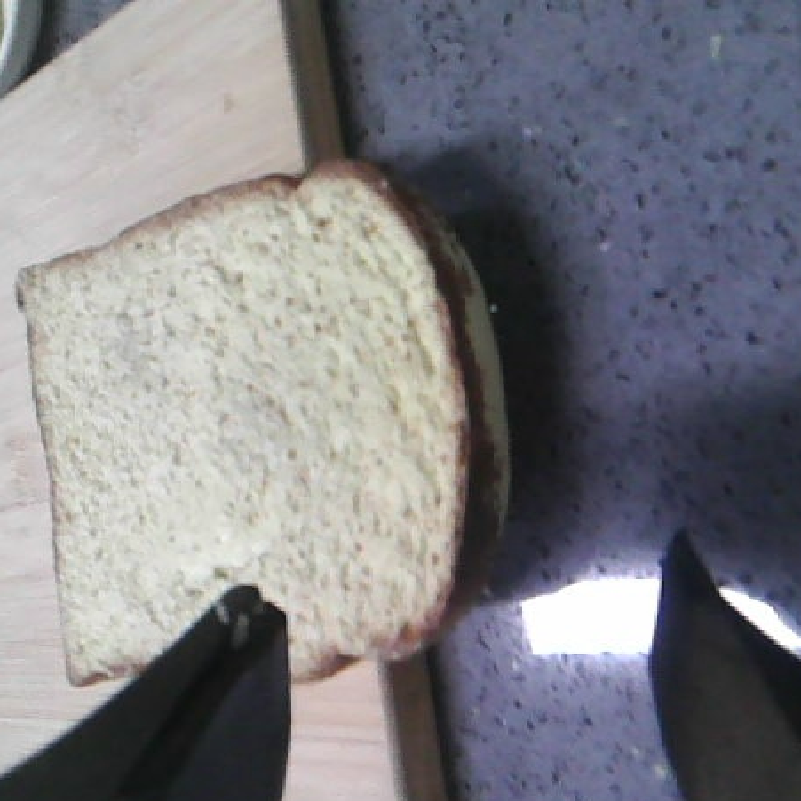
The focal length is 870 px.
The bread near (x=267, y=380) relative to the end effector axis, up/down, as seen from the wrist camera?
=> It's 0.3 inches up.
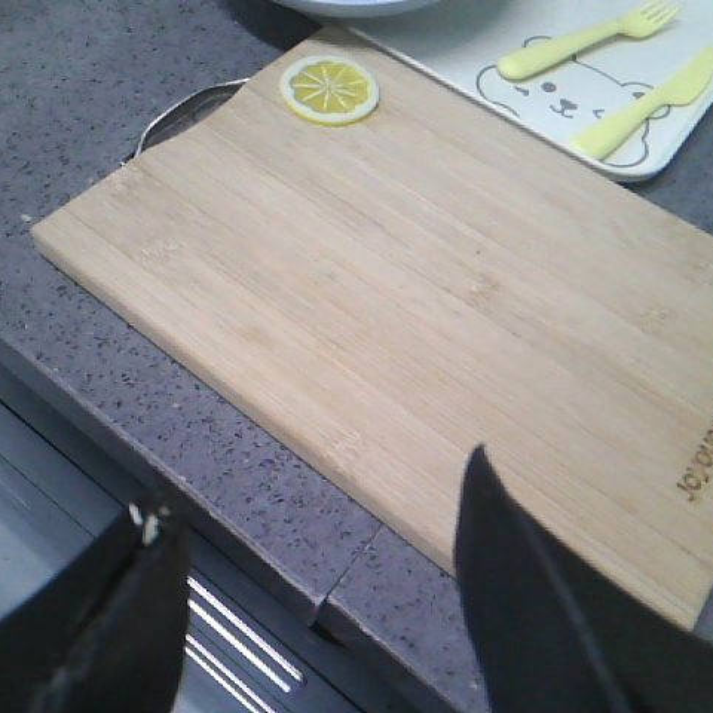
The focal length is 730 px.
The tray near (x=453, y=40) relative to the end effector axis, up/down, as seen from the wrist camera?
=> It's 3.3 inches up.
